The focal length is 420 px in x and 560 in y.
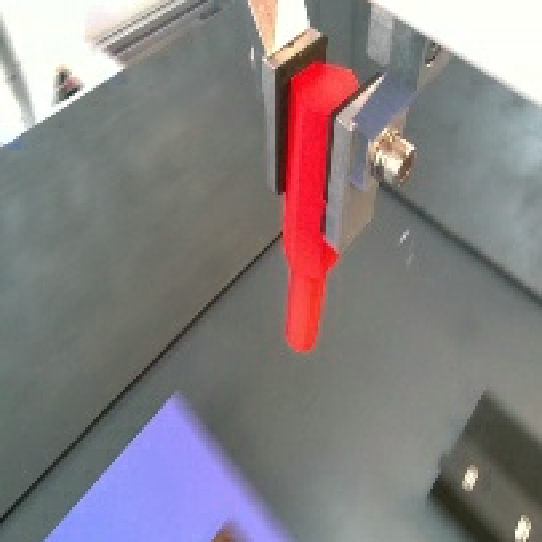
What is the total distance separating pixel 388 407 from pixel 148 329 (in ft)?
0.85

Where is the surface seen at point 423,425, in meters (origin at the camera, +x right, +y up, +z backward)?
(0.152, -0.116, -0.408)

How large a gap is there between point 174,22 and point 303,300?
0.87m

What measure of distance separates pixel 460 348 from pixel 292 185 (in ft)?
1.23

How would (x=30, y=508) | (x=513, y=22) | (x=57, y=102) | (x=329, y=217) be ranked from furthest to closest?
1. (x=57, y=102)
2. (x=30, y=508)
3. (x=329, y=217)
4. (x=513, y=22)

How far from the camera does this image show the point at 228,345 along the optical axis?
46.5 centimetres

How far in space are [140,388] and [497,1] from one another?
1.435 feet

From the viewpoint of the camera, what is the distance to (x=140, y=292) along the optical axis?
17.58 inches

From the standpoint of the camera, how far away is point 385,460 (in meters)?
0.39

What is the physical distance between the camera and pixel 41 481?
40.2cm

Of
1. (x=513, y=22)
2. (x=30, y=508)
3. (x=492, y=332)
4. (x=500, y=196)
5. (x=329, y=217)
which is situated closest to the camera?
(x=513, y=22)

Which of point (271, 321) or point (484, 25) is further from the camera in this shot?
point (271, 321)

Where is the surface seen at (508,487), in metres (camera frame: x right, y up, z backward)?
(0.217, -0.148, -0.367)

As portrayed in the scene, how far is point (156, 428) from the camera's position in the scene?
0.36m

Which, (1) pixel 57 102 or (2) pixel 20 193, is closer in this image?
(2) pixel 20 193

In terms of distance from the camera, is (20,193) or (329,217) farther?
(20,193)

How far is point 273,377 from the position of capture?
0.44 metres

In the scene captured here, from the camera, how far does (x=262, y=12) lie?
0.398ft

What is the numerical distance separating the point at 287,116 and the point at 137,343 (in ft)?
1.16

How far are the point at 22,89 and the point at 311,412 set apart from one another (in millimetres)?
431

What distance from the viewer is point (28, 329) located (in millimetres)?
396

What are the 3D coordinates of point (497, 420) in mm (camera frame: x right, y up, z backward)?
(211, -104, -374)

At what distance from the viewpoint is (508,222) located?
19.05 inches
